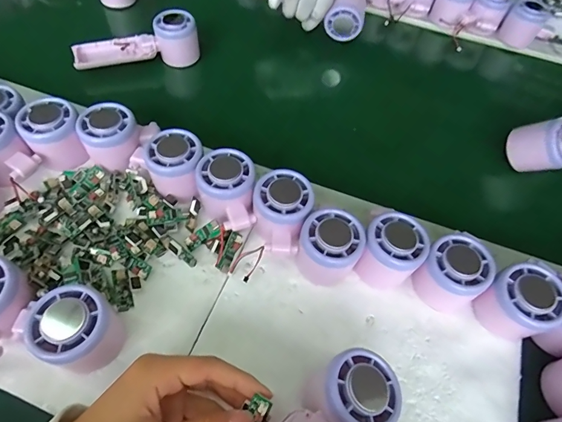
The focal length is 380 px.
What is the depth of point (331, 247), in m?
0.322
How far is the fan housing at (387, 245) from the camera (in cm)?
35.3
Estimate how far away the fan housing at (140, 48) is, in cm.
51.6
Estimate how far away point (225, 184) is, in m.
0.341
